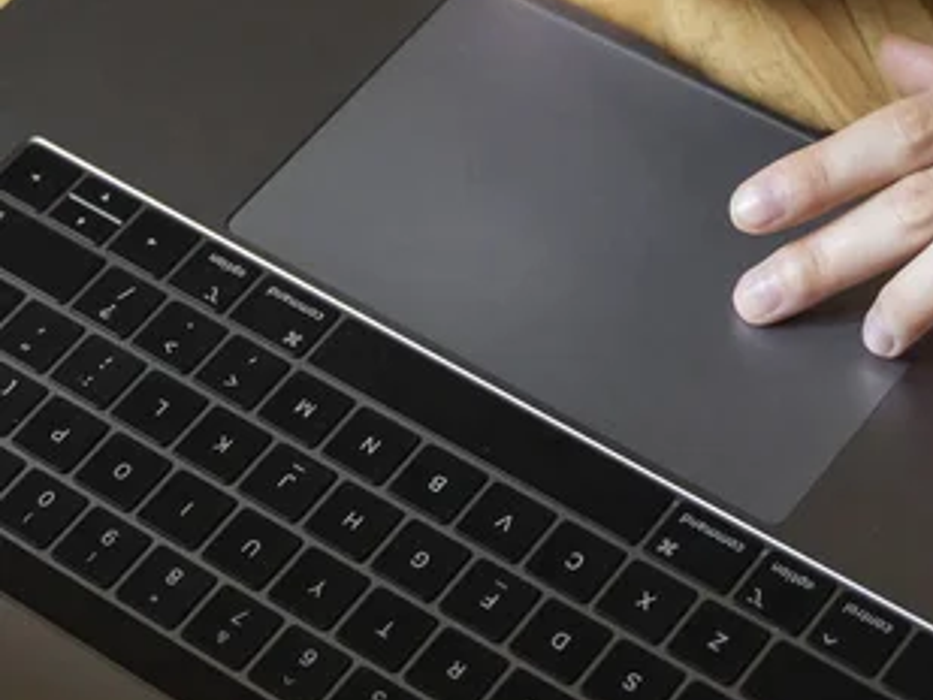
Q: Estimate the distance that separates the laptop trackpad at <572, 248> and the spacebar key at <493, 429>. Report lengths in mm. No need to be exact. Write numbers in words.
A: fifty-six millimetres
Q: I want to know how far the spacebar key at <493, 429> is from the camera. Report lengths in mm. No need to be exact. Write numbers in words.
A: seven hundred fifty-five millimetres
Q: How far off is the laptop trackpad at <572, 248> from whoever took this picture? Report lengths in mm. No need to be exact. Write numbers in words.
A: seven hundred eighty-six millimetres
Q: Camera-to-pixel <545, 677> range? Report lengths in mm. No need to be exact. Write numbers in words.
A: seven hundred seventeen millimetres
Q: What's the camera's distance to pixel <819, 562>? Report lengths in mm. No need to be exact. Write numbers in words.
A: seven hundred thirty-three millimetres
Q: Estimate the distance from the camera to pixel <421, 128>. Report lengths in mm. No need to be exact. Write numbers in words.
A: eight hundred ten millimetres
Q: What's the distance to pixel <723, 375> from the camera position? Report lengths in mm. No need to be exact. Write numbers in words.
A: seven hundred sixty-four millimetres
Q: Estimate how far pixel <819, 562> lies from pixel <545, 677> in the physical scene. Report lengths in mm. No need to be exact. Write numbers in words.
A: sixty-eight millimetres
